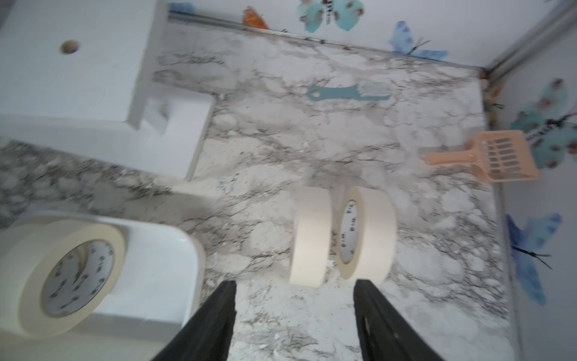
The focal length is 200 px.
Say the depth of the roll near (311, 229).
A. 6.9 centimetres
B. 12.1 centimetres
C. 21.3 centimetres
C

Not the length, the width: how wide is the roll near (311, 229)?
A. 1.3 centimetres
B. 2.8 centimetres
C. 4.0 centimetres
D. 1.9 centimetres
C

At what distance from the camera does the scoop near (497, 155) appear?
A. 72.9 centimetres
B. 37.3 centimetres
B

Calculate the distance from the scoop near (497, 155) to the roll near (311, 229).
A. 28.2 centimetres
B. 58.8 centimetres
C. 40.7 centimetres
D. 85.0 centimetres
C

